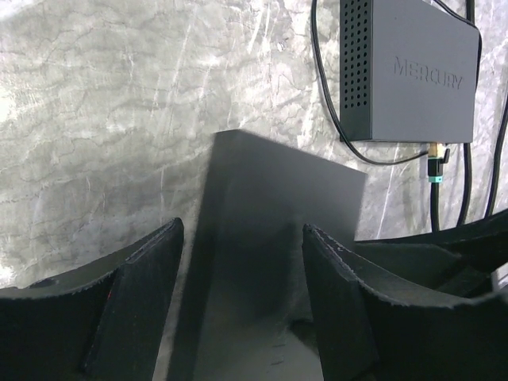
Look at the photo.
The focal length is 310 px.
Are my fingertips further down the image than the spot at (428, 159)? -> Yes.
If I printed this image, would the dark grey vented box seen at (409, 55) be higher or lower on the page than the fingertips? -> In the image, the dark grey vented box seen at (409, 55) appears higher than the fingertips.
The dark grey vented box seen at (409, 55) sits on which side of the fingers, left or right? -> Horizontally, the dark grey vented box seen at (409, 55) is offset from the gripper to the right.
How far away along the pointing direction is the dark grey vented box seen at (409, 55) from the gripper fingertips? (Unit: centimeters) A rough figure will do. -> To be level with the dark grey vented box seen at (409, 55), the gripper must still advance 13 cm.
